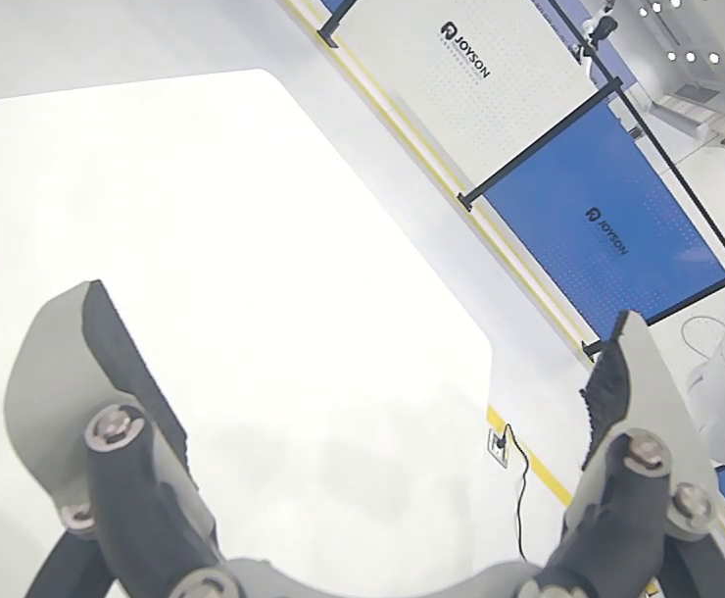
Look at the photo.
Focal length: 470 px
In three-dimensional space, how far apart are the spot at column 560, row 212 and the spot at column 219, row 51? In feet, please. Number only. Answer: 7.5
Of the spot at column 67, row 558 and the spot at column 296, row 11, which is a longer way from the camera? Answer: spot at column 296, row 11
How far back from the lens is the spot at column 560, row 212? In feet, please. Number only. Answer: 10.1
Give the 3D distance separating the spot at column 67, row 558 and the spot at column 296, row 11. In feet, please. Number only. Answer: 11.6
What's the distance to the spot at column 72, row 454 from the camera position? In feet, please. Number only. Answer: 0.3
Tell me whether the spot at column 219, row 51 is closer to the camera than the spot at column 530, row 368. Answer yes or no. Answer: Yes
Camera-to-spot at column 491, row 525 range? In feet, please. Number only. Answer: 5.1
